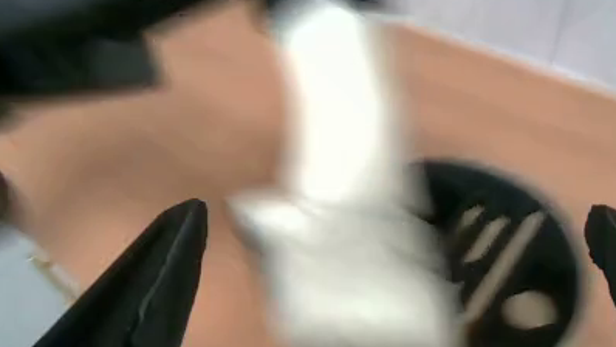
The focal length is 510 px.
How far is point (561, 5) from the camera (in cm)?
62.6
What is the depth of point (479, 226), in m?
0.262
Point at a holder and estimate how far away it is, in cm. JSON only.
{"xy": [505, 287], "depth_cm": 23.8}
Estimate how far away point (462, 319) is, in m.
0.233
